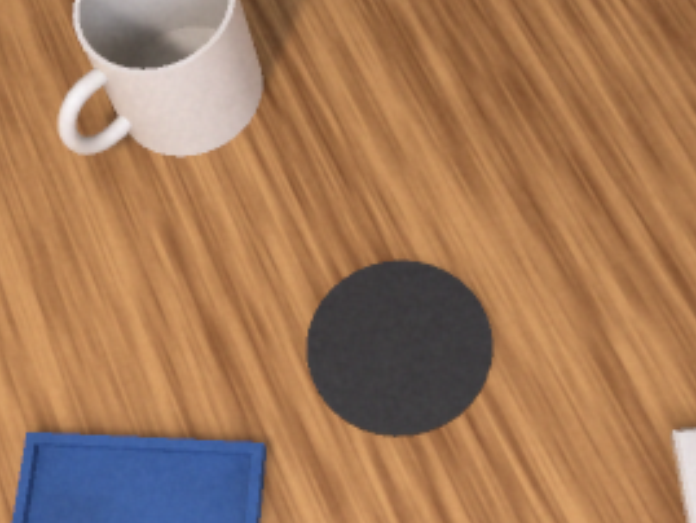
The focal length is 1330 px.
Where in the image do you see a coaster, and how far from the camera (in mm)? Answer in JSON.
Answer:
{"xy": [399, 348], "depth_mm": 687}

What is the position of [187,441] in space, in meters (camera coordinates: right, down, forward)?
(-0.081, 0.091, 0.671)

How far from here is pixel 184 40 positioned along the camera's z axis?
2.553 feet

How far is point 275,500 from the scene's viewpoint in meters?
0.67

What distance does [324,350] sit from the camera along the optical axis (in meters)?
0.69

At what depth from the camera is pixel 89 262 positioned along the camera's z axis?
730mm

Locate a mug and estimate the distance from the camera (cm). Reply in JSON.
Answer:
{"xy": [161, 24], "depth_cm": 77.3}

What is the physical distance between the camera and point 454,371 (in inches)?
26.74

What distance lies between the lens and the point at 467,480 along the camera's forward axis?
66.0cm

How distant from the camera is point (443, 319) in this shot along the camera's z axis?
0.69 m

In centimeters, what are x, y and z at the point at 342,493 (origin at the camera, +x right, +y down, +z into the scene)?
(-0.3, 11.5, 66.3)

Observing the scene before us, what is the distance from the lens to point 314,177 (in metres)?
0.74
